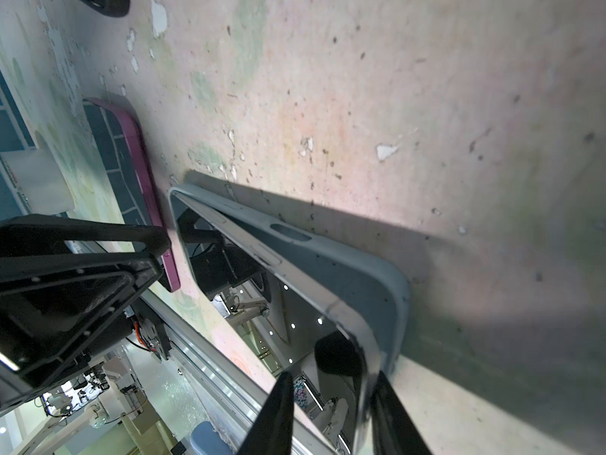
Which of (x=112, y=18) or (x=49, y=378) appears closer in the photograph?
(x=49, y=378)

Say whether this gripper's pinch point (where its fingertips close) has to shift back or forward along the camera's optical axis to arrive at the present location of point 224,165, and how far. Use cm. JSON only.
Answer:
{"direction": "forward", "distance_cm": 4.5}

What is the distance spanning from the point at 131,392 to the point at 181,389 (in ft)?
3.00

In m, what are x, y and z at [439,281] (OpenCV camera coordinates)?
(0.045, 0.017, 0.079)

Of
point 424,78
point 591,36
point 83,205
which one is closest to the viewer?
point 591,36

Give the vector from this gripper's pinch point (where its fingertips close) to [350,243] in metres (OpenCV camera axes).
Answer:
(0.011, -0.048, 0.006)

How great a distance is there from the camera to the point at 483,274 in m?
0.07

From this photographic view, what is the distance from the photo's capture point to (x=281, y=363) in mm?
155

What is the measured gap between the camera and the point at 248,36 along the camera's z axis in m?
0.10

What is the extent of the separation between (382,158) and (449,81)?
0.03 metres

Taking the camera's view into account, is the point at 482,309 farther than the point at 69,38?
No

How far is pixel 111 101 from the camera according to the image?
202 mm

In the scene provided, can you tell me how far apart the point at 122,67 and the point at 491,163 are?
0.21 metres

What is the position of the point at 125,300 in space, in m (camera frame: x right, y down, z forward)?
(-0.096, 0.038, 0.149)

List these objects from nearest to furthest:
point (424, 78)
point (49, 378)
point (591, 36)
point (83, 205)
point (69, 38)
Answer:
point (591, 36), point (424, 78), point (49, 378), point (69, 38), point (83, 205)

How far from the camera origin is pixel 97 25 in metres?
0.18

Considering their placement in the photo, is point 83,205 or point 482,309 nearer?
point 482,309

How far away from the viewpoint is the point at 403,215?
0.08 meters

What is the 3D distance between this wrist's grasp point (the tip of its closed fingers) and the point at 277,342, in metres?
0.06

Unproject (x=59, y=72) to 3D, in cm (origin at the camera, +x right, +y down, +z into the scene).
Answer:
(-21.4, -12.8, 25.6)

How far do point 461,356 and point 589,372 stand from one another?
0.03m

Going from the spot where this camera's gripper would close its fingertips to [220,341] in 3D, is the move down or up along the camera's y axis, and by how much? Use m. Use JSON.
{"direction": "down", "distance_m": 0.041}

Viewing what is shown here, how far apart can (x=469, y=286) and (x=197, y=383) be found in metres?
0.34

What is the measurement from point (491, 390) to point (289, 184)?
0.10 metres

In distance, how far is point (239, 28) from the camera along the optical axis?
0.332 feet

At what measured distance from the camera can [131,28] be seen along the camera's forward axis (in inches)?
5.95

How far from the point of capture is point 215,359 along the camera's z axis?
26.4cm
